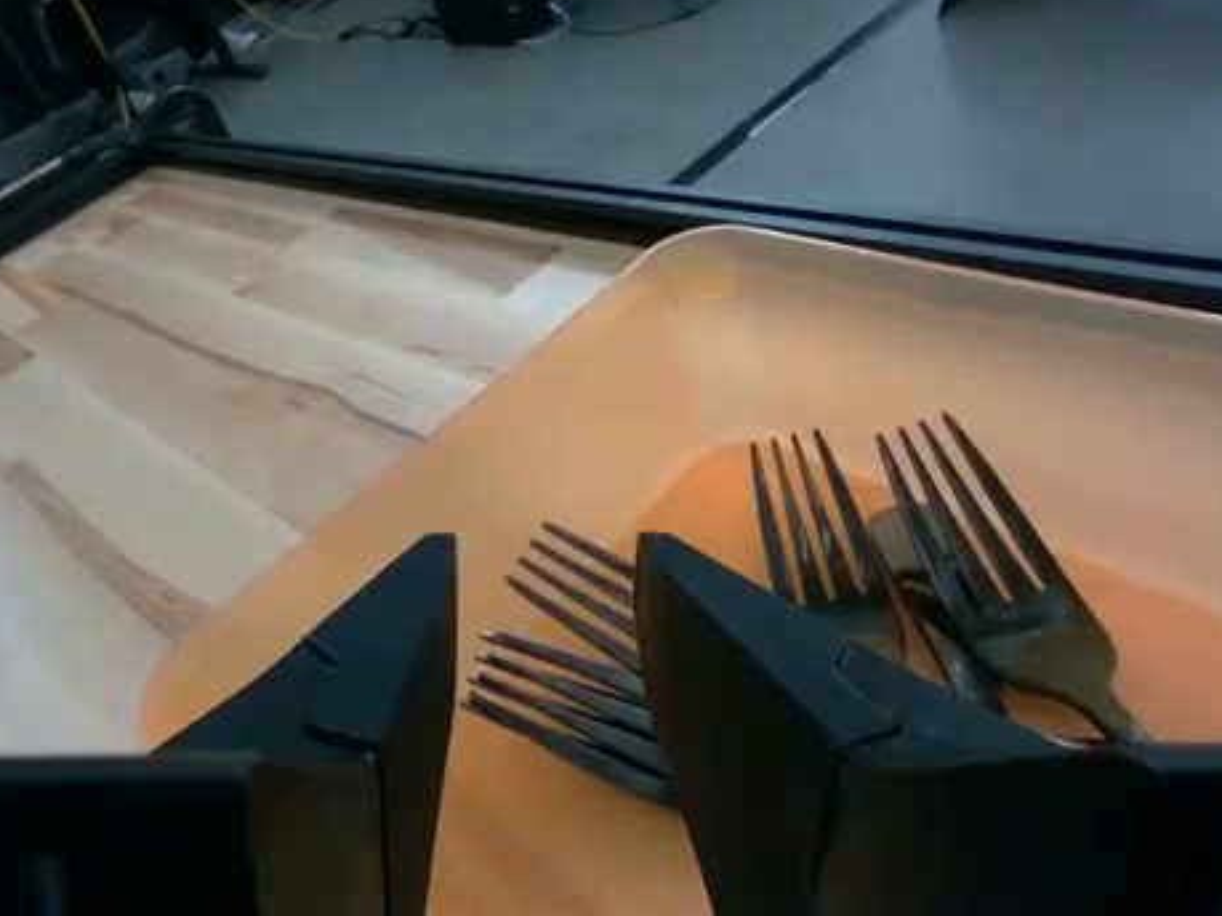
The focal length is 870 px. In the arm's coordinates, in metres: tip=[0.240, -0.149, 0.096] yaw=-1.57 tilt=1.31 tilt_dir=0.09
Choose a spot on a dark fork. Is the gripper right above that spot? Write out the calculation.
Dark fork: pixel (1034, 635)
Going straight down, the gripper lands: below the image
Offset right in the image: about 0.080 m
Offset up in the image: about 0.043 m
Image right, in the arm's axes = (cos(yaw), sin(yaw)) = (cos(-1.57), sin(-1.57)) = (0.001, -1.000)
Image up, in the arm's axes = (-sin(yaw), cos(yaw)) = (1.000, 0.001)
Move = offset right * image right + offset up * image up = 0.080 * (0.001, -1.000) + 0.043 * (1.000, 0.001) = (0.043, -0.080) m
Goal = tip + move = (0.240, -0.149) + (0.043, -0.080) = (0.283, -0.229) m
Distance to move = sqrt(0.043^2 + (-0.080)^2) = 0.091 m
Lined up (within 0.02 m)? 0.091 >= 0.02, so no
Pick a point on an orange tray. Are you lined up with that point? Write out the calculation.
Orange tray: pixel (1146, 411)
Going straight down, the gripper lands: below the image
Offset right in the image: about 0.111 m
Offset up in the image: about 0.065 m
Image right, in the arm's axes = (cos(yaw), sin(yaw)) = (cos(-1.57), sin(-1.57)) = (0.001, -1.000)
Image up, in the arm's axes = (-sin(yaw), cos(yaw)) = (1.000, 0.001)
Move = offset right * image right + offset up * image up = 0.111 * (0.001, -1.000) + 0.065 * (1.000, 0.001) = (0.065, -0.111) m
Goal = tip + move = (0.240, -0.149) + (0.065, -0.111) = (0.305, -0.260) m
Distance to move = sqrt(0.065^2 + (-0.111)^2) = 0.129 m
Lined up (within 0.02 m)? 0.129 >= 0.02, so no
